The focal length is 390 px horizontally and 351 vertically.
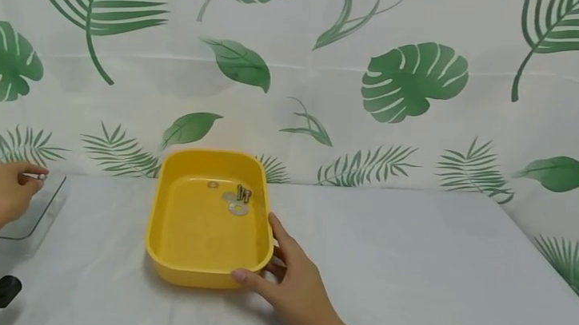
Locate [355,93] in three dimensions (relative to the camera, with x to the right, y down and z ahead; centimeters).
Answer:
(9.3, -11.1, 58.2)

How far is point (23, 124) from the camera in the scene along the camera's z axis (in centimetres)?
54.5

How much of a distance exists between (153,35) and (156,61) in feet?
0.138

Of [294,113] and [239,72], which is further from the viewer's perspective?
[294,113]

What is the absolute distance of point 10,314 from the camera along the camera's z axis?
43.4 cm

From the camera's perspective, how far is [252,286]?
1.543 feet

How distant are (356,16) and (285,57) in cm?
10.3

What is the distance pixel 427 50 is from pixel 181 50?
1.075 ft

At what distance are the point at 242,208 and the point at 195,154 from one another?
0.412 ft

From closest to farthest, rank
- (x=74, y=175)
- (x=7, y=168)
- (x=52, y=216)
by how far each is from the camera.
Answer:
(x=7, y=168)
(x=52, y=216)
(x=74, y=175)

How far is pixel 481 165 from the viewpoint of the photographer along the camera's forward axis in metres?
0.743

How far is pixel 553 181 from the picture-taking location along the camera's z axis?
0.688m

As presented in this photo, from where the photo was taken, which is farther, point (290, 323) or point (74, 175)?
point (74, 175)

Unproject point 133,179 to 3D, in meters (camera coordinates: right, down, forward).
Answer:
(-0.270, 0.036, 0.647)

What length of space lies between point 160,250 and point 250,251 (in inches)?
5.06

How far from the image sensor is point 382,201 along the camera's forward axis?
71.7 cm

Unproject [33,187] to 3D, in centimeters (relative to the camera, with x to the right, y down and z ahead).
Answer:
(-35.1, 4.2, 48.4)

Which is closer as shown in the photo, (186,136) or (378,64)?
(378,64)

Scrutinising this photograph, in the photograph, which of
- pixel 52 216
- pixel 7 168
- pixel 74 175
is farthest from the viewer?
pixel 74 175

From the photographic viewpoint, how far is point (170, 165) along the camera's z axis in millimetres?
583

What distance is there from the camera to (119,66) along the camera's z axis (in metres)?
0.497

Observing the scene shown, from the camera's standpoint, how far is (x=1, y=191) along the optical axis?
41.6 centimetres

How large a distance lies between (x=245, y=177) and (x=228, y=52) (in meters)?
0.231
